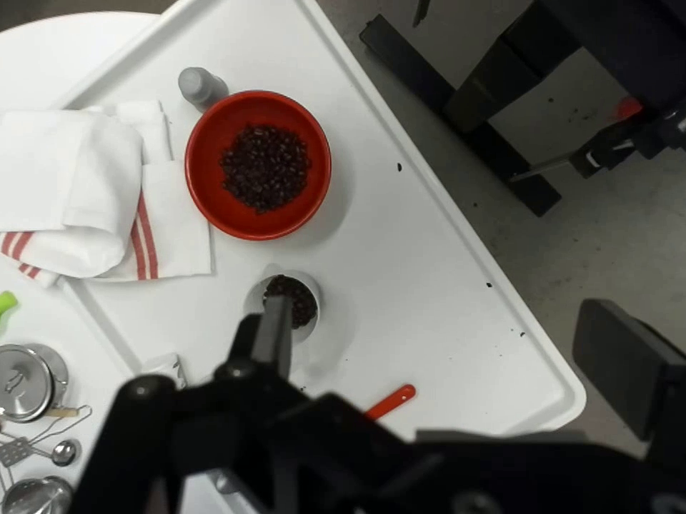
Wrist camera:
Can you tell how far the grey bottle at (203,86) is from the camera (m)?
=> 0.583 metres
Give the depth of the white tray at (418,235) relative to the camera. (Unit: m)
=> 0.621 metres
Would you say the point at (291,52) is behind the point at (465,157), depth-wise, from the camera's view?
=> nope
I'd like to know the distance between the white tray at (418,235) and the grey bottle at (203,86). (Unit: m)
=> 0.298 metres
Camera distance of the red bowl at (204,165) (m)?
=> 0.610 metres
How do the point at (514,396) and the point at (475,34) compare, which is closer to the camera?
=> the point at (514,396)
